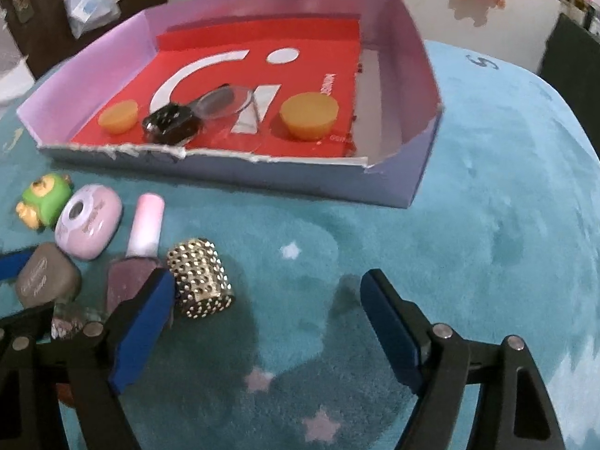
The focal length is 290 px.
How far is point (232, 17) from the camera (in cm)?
28.1
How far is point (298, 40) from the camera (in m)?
0.27
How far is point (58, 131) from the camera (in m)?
0.23
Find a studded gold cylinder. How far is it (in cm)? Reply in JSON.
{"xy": [199, 277], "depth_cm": 11.5}
